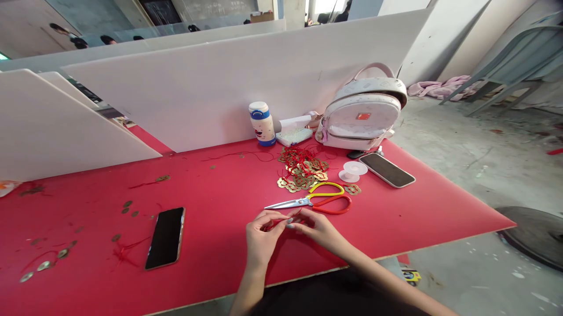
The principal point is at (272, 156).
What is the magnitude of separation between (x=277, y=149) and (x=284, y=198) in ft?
0.842

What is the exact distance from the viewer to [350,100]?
366 millimetres

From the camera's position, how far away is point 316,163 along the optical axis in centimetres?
47.5

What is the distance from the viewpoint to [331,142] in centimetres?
49.9

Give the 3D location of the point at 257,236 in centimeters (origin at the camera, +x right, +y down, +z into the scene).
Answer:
(-2.9, 20.3, 26.7)

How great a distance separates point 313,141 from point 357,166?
23.2 centimetres

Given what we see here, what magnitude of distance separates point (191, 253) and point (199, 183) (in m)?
0.253

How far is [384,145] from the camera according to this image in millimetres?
521

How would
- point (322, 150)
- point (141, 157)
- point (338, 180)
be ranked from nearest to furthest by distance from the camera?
point (338, 180), point (322, 150), point (141, 157)

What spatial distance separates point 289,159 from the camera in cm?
51.0

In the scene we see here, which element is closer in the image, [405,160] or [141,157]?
[405,160]

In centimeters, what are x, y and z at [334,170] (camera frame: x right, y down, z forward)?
(20.7, 5.9, 46.4)

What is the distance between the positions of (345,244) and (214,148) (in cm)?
59.3

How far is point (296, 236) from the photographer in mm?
335

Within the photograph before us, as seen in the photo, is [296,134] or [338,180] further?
[296,134]

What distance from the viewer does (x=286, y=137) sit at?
54.1 centimetres

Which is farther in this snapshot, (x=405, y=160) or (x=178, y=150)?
(x=178, y=150)

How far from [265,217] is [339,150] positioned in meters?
0.406

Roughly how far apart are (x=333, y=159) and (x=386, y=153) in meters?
0.184

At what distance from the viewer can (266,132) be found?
50.3 centimetres

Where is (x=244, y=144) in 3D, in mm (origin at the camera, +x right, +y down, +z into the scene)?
(-121, -75, 611)

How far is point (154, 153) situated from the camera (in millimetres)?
607

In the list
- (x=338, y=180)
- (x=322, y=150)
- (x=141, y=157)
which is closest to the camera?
(x=338, y=180)
